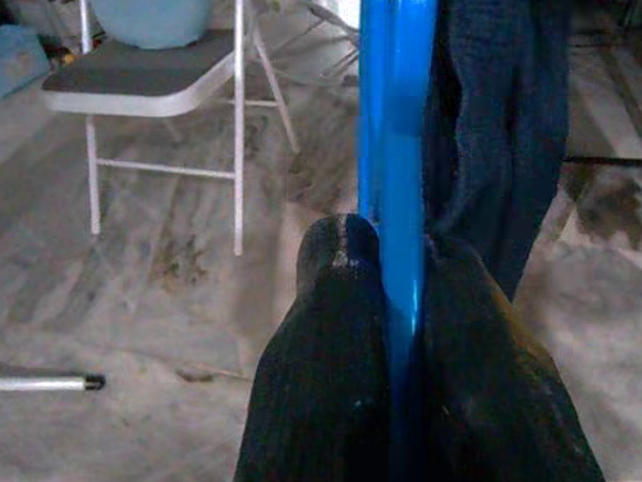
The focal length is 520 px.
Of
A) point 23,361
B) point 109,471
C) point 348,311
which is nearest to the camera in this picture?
point 348,311

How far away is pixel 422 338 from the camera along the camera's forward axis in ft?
0.23

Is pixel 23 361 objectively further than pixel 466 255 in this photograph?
Yes

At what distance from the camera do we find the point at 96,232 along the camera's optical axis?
129.9 cm

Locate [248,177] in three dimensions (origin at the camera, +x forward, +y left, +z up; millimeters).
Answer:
(1385, 189, 170)

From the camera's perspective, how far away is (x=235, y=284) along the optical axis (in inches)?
44.22

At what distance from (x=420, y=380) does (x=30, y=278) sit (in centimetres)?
133.7

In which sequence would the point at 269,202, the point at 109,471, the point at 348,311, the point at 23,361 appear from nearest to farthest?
1. the point at 348,311
2. the point at 109,471
3. the point at 23,361
4. the point at 269,202

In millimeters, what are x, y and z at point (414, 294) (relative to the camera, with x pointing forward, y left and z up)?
(71, -13, -7)

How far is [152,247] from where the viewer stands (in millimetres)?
1236

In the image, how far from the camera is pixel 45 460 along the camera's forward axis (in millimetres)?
906

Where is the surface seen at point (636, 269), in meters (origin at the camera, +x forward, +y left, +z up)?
(1.039, -0.651, -0.059)

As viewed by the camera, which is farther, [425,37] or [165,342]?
[165,342]

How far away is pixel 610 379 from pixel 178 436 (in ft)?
2.44

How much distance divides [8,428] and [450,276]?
1.10m

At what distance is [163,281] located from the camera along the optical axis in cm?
115.5

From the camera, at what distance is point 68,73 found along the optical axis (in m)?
1.07

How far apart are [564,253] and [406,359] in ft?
3.74

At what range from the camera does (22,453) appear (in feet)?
3.02

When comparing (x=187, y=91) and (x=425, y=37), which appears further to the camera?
(x=187, y=91)

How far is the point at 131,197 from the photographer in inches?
54.35

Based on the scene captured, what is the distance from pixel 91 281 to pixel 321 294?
48.37 inches

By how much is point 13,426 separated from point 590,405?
0.99 metres
